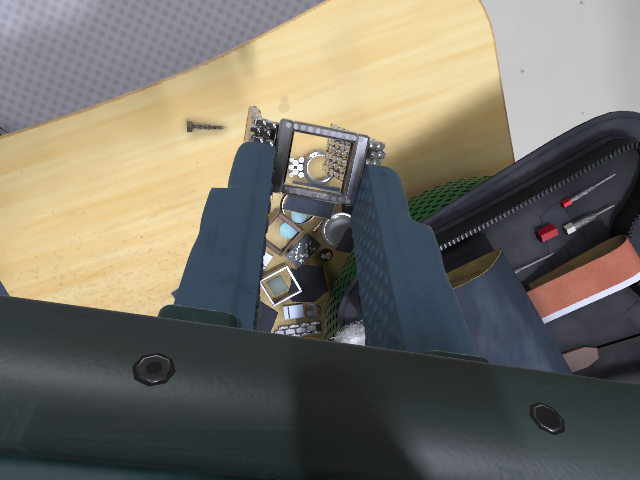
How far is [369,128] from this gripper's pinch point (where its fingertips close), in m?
0.206

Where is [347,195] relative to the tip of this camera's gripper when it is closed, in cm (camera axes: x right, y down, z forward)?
(1.0, 0.4, 0.1)

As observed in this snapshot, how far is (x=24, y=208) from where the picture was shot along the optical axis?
33.5 centimetres

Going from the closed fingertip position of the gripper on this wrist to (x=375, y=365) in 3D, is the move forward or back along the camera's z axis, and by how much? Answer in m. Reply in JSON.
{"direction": "back", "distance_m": 0.085}

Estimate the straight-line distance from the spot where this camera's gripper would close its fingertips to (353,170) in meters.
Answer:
0.012

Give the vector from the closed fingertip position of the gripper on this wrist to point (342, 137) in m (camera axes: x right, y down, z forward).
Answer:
(0.008, -0.013, -0.004)

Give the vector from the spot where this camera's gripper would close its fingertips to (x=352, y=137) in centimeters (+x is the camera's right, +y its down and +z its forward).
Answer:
(1.1, -1.3, -0.5)

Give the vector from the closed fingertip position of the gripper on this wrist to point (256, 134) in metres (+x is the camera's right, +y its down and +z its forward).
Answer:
(-0.018, -0.015, 0.002)

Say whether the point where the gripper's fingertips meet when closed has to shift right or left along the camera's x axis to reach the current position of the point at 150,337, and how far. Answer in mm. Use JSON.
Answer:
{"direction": "left", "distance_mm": 20}

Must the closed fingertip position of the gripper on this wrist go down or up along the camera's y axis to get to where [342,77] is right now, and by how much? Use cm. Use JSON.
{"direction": "up", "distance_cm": 9.1}

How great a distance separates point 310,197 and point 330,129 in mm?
21

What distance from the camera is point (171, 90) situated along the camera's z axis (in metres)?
0.323

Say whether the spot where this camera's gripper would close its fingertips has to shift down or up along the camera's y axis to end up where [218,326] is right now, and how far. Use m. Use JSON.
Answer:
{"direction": "down", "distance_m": 0.029}

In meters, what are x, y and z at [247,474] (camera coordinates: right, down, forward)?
(-0.008, 0.025, 0.053)

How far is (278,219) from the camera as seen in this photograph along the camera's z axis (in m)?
0.357

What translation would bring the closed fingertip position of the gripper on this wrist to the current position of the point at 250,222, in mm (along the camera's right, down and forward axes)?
(-14, 14, -43)

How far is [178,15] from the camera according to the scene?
50.7 centimetres

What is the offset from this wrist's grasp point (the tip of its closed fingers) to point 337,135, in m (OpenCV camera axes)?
(0.007, -0.013, -0.005)

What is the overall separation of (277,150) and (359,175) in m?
0.026

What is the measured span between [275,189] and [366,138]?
31 millimetres
